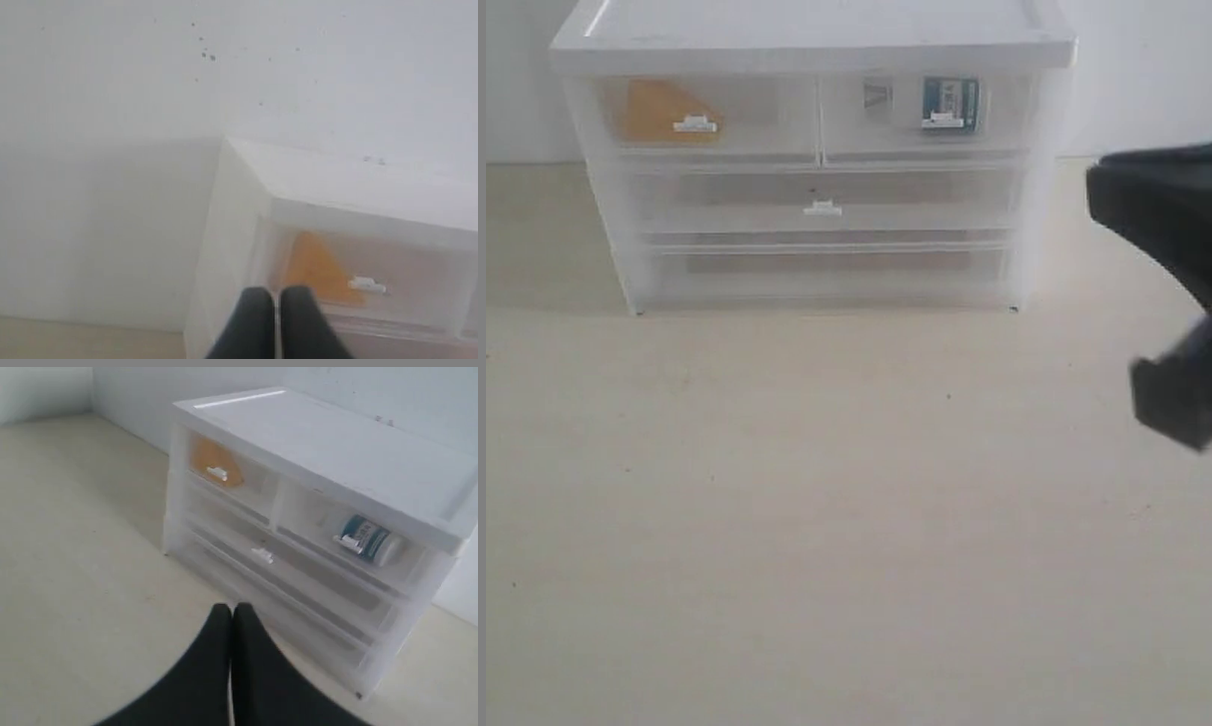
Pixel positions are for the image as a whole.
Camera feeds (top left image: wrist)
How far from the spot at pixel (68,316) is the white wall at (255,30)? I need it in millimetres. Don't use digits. Three hundred sixty-four millimetres.
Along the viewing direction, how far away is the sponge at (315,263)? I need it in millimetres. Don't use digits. Four hundred thirty-seven millimetres.
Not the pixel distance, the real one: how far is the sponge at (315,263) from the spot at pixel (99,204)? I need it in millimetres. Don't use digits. Two hundred eighty-three millimetres.
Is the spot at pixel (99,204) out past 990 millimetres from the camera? No.
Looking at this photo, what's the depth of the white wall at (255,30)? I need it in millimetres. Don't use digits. Six hundred seven millimetres.
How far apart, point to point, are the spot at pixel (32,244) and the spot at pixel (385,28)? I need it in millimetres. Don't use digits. Four hundred thirty-two millimetres.
